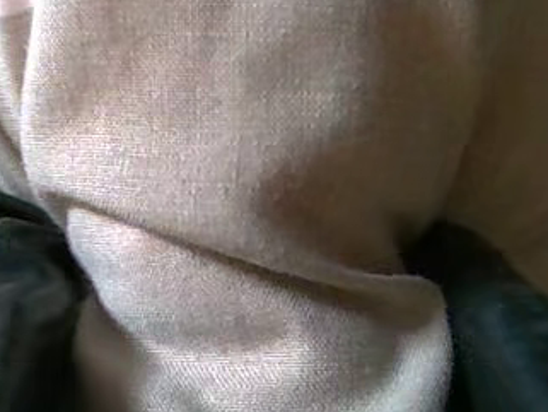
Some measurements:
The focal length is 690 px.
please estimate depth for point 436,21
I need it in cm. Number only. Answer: 6.7
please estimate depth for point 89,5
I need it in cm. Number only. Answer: 6.4
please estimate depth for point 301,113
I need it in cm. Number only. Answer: 6.4
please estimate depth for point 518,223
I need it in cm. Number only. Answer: 10.0
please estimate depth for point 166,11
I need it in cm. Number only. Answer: 6.3
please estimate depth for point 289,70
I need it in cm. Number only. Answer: 6.3
